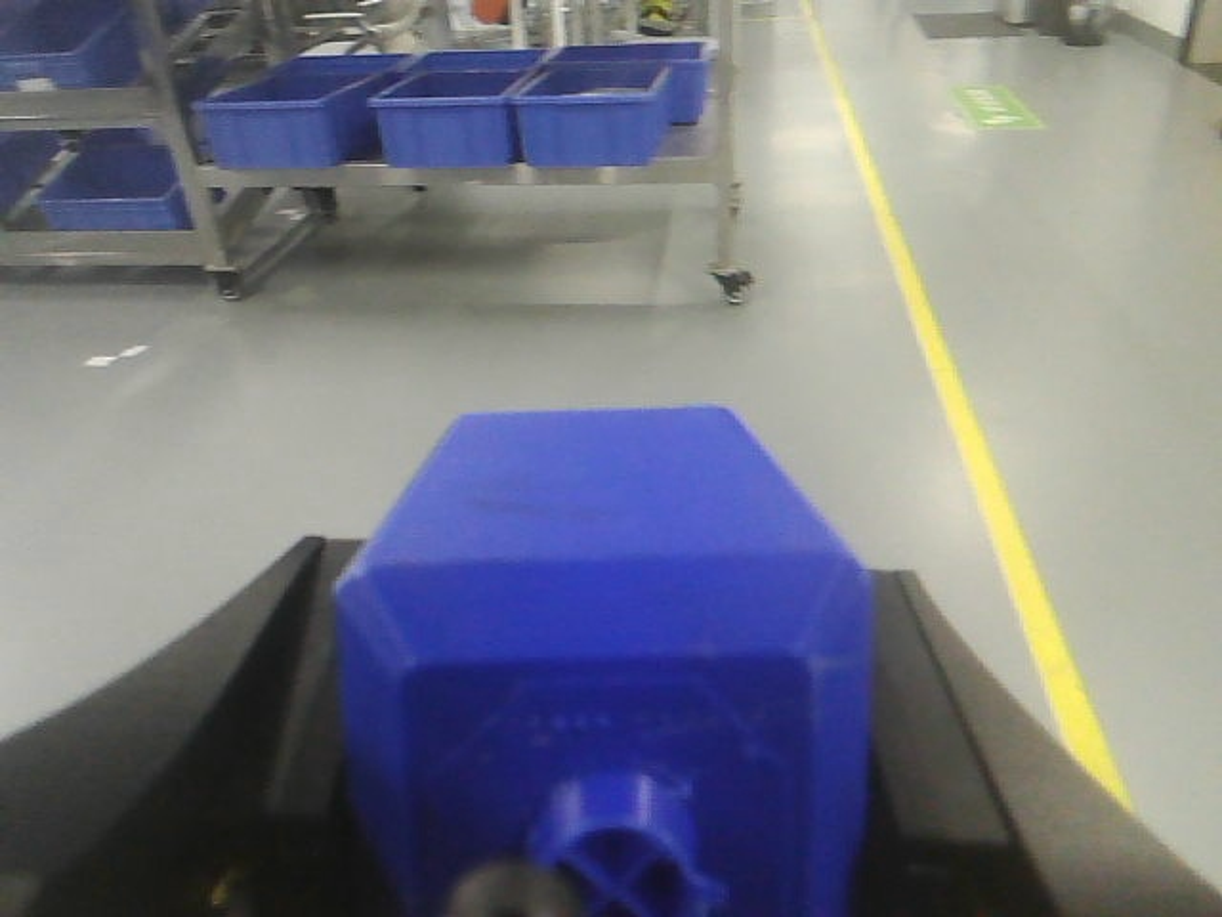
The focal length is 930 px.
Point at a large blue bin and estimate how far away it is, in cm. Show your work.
Position in the image: (604, 621)
Edge pixels: (340, 661), (869, 661)
Size in the image = 869 - 340 = 529 px
True size ≈ 4.4 cm
Depth = focal length × true size / size in the image = 930 × 4.4 / 529 = 7.7 cm
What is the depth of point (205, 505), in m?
1.865
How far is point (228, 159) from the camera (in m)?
2.457
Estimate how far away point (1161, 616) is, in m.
1.442
